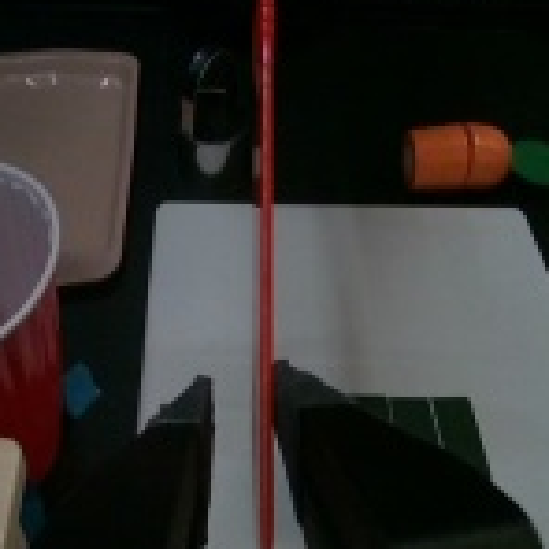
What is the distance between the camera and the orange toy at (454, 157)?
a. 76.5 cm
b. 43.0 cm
b

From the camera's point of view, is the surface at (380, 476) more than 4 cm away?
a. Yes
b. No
a

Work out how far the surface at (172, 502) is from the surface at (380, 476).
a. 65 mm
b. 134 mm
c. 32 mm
c

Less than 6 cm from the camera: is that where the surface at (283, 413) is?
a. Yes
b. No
b

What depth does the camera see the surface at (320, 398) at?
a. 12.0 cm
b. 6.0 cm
a

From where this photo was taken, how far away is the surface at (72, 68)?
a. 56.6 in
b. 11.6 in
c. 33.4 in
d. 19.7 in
d

